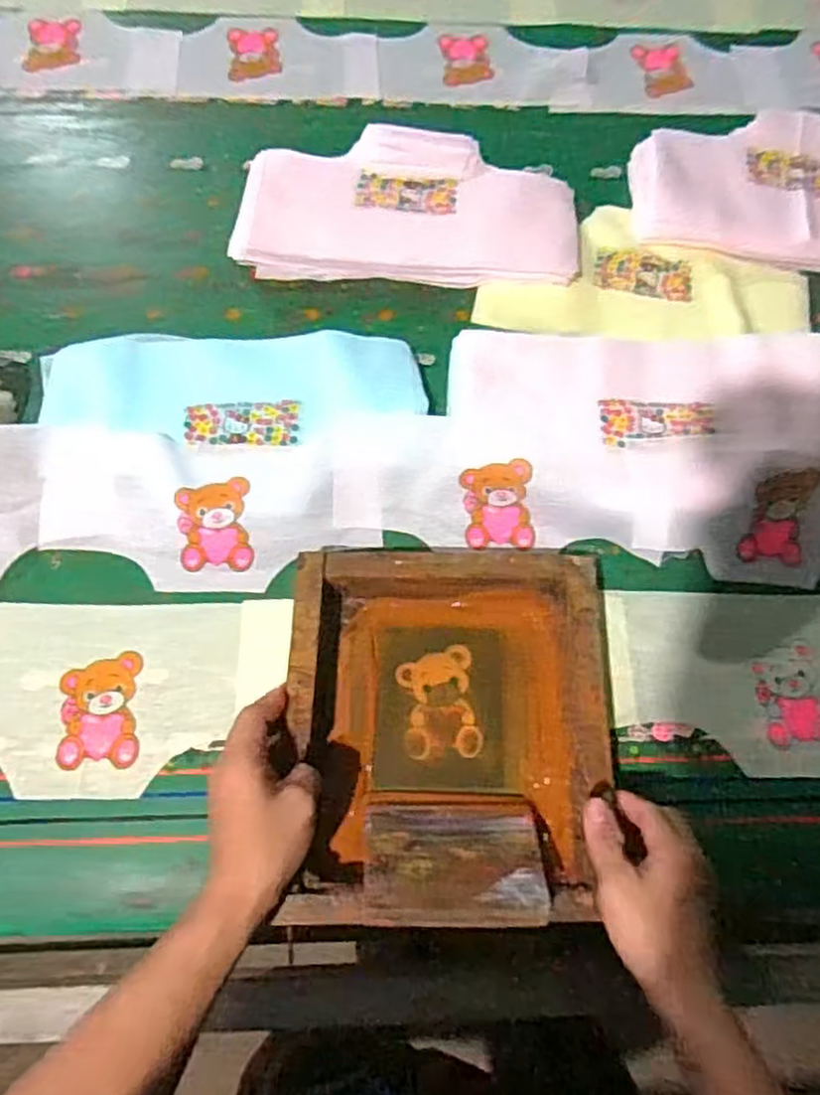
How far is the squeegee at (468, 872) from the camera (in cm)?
50.3
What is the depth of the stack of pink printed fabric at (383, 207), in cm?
74.6
